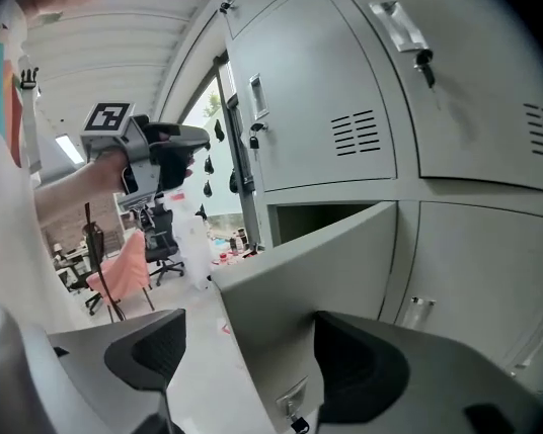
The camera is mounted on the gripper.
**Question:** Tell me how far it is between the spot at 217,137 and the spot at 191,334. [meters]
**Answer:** 2.05 m

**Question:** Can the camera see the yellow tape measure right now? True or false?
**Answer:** false

